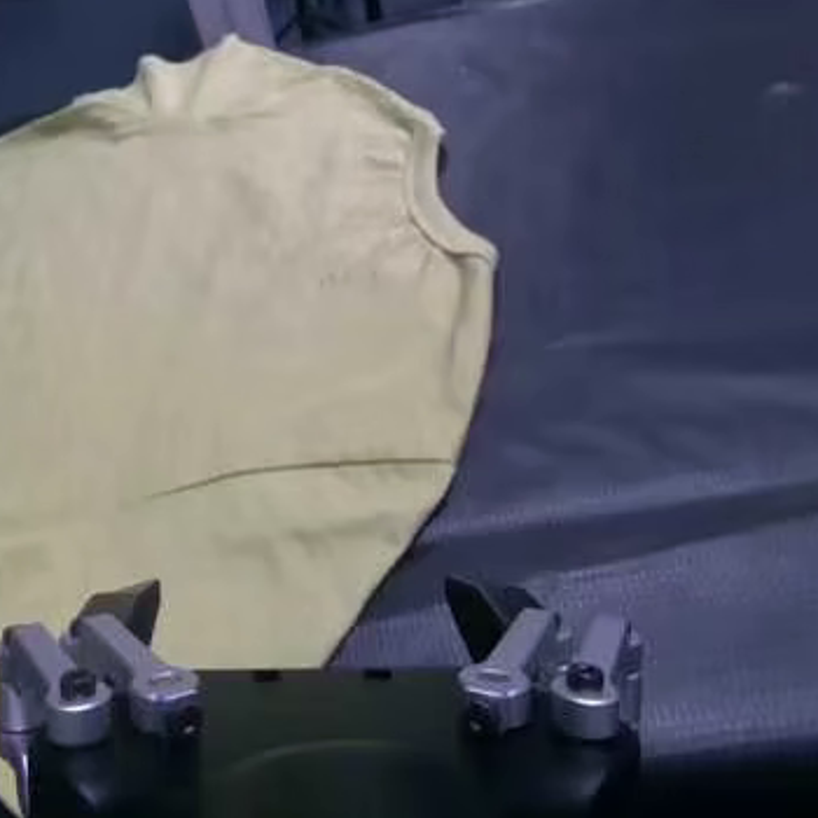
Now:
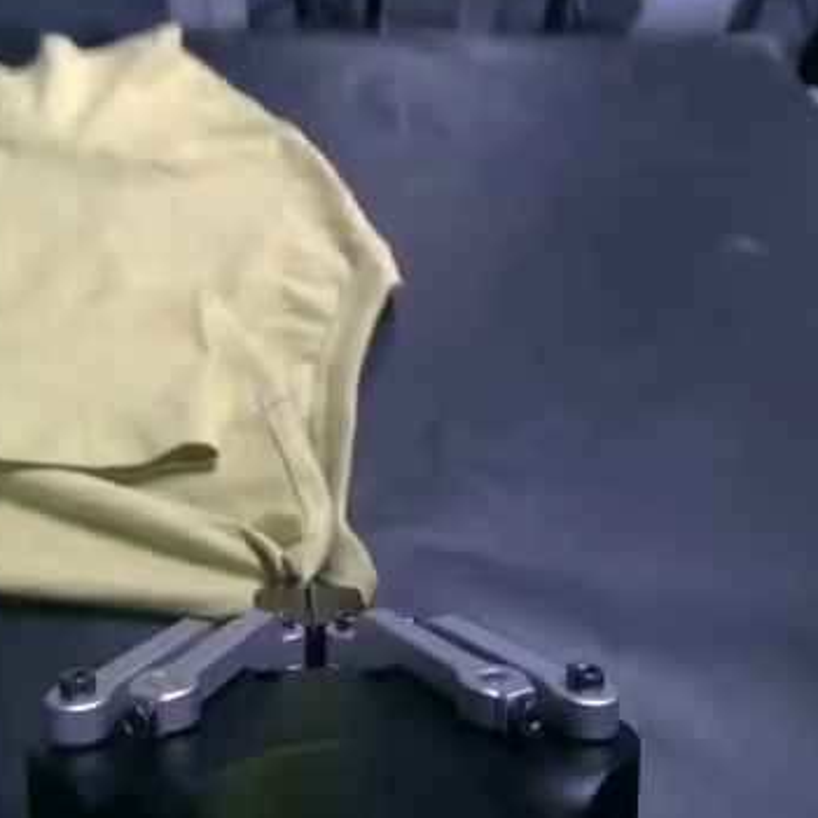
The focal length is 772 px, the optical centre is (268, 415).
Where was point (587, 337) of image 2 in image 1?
[673, 183]
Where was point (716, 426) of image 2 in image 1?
[806, 216]
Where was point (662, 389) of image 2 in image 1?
[750, 202]
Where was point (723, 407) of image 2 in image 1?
[807, 202]
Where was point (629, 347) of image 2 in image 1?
[711, 181]
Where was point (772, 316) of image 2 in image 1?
out of view
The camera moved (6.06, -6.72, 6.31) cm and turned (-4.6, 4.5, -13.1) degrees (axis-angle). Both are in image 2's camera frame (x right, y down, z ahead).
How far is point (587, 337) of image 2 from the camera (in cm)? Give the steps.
Match in image 1: (673, 183)
Lens distortion: small
Corrected for the turn = (673, 183) rotated by (4.6, -4.5, 13.1) degrees = (655, 216)
Disparity in y = 216 - 337 = -121 px
Pixels from centre = 216 - 415 = -199 px
Depth = (focal length × move down - pixels from centre × move ahead) / disparity = (772 × (-6.72) - (-199) × 6.31) / (-121) = (-5187.84 - (-1255.69)) / (-121) = -3932.15 / (-121) = 32.5 cm
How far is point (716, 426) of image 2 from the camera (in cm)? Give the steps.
Match in image 1: (806, 216)
Lens distortion: small
Corrected for the turn = (806, 216) rotated by (4.6, -4.5, 13.1) degrees = (765, 279)
Disparity in y = 279 - 426 = -147 px
Pixels from centre = 279 - 415 = -136 px
Depth = (focal length × move down - pixels from centre × move ahead) / disparity = (772 × (-6.72) - (-136) × 6.31) / (-147) = (-5187.84 - (-858.16)) / (-147) = -4329.68 / (-147) = 29.5 cm
